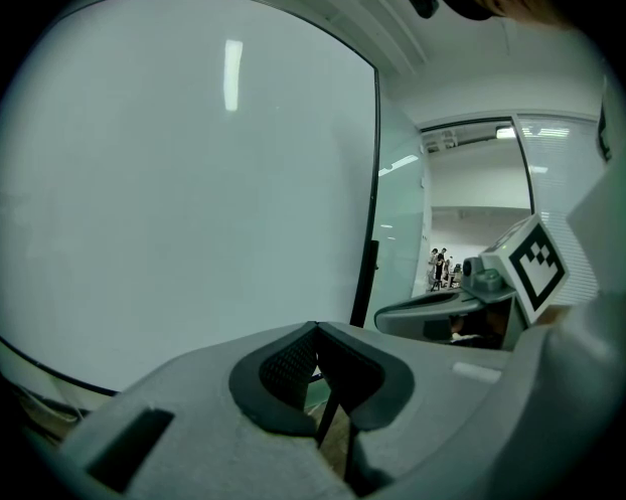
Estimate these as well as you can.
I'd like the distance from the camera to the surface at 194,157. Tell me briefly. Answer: The surface at 194,157 sits about 146mm away.
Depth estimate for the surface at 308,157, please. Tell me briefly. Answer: Roughly 231mm.
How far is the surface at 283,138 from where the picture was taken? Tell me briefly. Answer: 205mm or so.
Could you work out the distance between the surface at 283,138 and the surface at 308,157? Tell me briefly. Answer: The distance is about 51mm.
